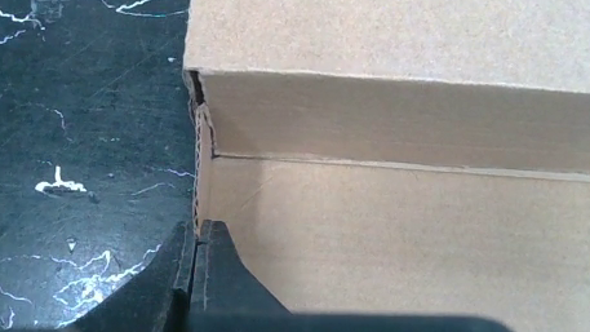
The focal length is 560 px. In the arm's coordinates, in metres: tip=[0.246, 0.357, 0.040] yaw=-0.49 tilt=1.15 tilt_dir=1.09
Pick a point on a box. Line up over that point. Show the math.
Box: pixel (479, 44)
Going straight down, the gripper lands at: (203, 245)
Offset right in the image ≈ 0.061 m
Offset up in the image ≈ 0.032 m
Image right, in the arm's axes = (cos(yaw), sin(yaw)) = (cos(-0.49), sin(-0.49)) = (0.882, -0.471)
Image up, in the arm's axes = (-sin(yaw), cos(yaw)) = (0.471, 0.882)
Move = offset right * image right + offset up * image up = 0.061 * (0.882, -0.471) + 0.032 * (0.471, 0.882) = (0.069, -0.001) m
Target = tip + move = (0.246, 0.357) + (0.069, -0.001) = (0.315, 0.356) m
Distance to move = sqrt(0.069^2 + (-0.001)^2) = 0.069 m
Lined up already (within 0.02 m)? 0.069 >= 0.02, so no
